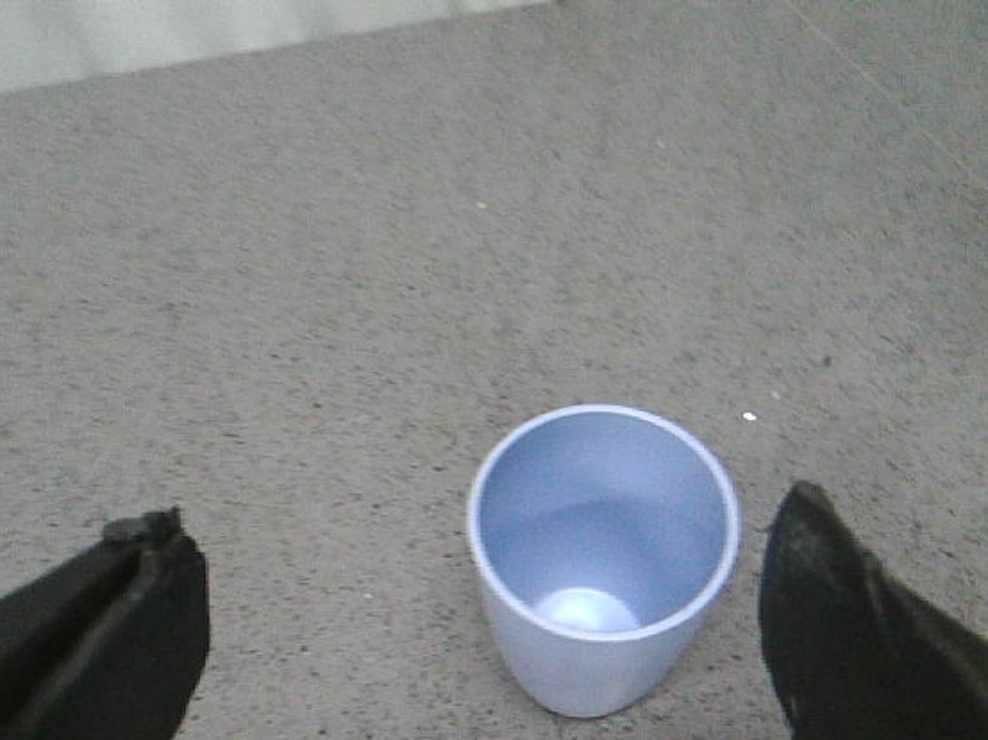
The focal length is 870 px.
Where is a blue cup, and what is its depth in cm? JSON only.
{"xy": [602, 513], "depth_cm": 31.7}
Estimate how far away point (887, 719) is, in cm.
8.1
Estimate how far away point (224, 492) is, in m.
0.388
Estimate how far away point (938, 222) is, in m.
0.488
